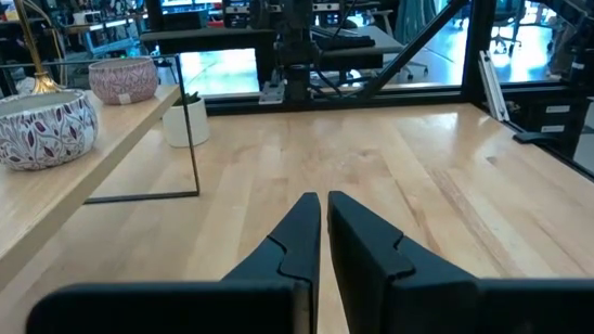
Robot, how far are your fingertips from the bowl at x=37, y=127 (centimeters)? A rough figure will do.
The gap between the jaw tips and the bowl at x=37, y=127 is about 18 centimeters.
